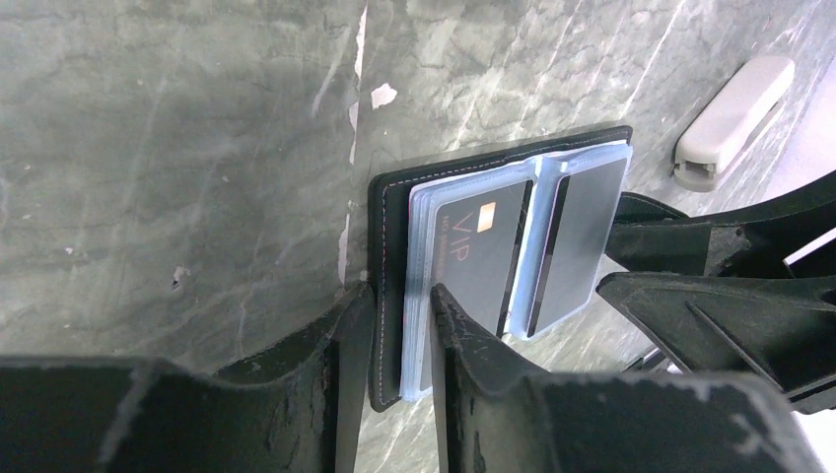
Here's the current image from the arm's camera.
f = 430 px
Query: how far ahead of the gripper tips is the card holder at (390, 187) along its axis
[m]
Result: 0.016 metres.
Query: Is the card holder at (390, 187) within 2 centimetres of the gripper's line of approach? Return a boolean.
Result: False
